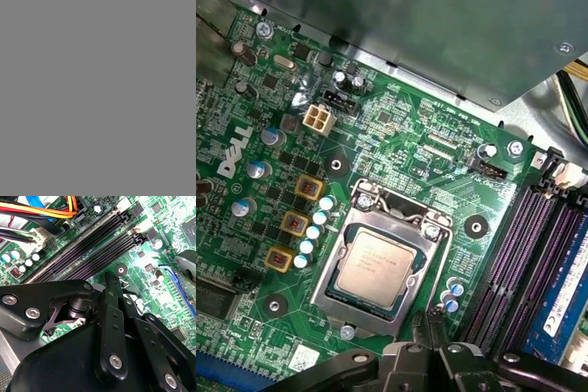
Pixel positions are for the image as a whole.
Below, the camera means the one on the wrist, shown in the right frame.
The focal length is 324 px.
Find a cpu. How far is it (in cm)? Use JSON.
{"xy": [378, 260], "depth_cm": 15.4}
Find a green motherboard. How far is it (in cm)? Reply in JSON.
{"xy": [417, 122], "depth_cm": 15.9}
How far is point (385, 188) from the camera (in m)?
0.156
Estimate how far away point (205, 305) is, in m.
0.152
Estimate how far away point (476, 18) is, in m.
0.098
